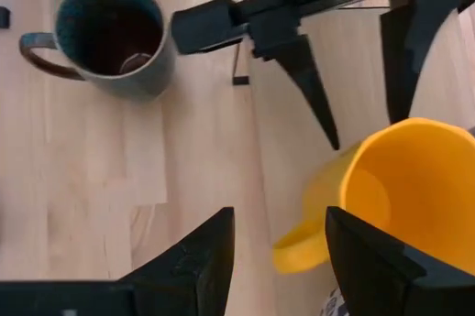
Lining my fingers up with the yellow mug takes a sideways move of 9.5 cm to the right.
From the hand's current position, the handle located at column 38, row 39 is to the left.
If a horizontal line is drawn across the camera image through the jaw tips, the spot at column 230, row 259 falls below it.
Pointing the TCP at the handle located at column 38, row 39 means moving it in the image up.
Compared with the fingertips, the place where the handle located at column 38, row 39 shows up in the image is higher.
